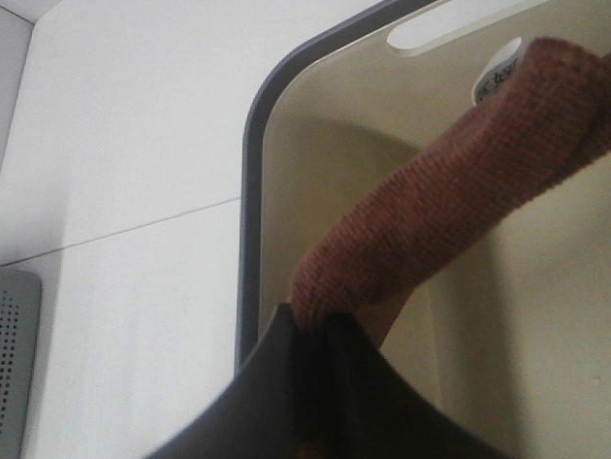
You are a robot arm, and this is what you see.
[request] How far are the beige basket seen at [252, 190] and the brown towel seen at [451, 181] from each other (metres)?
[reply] It comes to 0.177 m.
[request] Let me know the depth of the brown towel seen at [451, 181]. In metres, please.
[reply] 0.105 m from the camera.
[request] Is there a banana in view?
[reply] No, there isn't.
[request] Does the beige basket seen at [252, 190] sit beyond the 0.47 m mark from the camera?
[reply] no
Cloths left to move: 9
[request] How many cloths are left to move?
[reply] There are 9 cloths left to move.
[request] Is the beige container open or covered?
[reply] The beige container is open at the top.
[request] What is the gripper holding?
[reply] It is holding a reddish-brown cloth.
